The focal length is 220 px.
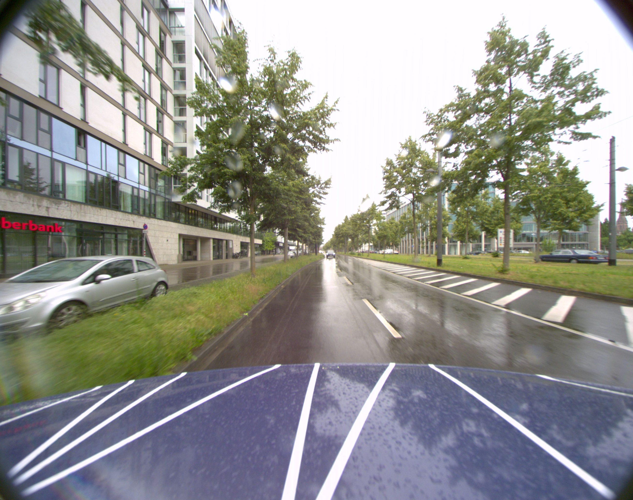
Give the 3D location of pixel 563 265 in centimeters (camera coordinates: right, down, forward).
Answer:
(2093, 113, 1896)

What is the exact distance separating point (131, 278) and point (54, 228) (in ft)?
44.4

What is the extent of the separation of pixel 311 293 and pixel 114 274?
5.80 meters

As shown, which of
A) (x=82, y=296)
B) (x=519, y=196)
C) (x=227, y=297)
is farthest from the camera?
(x=519, y=196)

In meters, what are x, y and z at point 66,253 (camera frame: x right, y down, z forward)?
(-16.73, 0.05, 14.77)

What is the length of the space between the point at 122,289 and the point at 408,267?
18.0 meters

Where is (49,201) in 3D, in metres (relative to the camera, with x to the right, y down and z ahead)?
(-16.03, -3.06, 13.29)

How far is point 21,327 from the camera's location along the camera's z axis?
3.74 meters

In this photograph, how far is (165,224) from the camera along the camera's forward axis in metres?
23.2

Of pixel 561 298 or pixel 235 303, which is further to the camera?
pixel 561 298

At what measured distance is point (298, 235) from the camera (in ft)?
92.5

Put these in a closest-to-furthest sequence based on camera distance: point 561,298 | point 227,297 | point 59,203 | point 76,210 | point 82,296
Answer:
point 82,296
point 227,297
point 561,298
point 59,203
point 76,210

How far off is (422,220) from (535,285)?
35722 mm

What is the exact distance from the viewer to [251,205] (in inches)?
415

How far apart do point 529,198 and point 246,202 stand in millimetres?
22657

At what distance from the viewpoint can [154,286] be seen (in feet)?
21.7

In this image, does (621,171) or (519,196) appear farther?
(519,196)

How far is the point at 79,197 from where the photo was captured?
1539 cm

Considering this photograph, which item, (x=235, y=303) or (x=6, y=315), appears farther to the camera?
(x=235, y=303)

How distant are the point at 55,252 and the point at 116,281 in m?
14.2

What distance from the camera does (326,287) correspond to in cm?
1013

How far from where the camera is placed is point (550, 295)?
7.08 meters

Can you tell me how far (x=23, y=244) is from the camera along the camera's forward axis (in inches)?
494
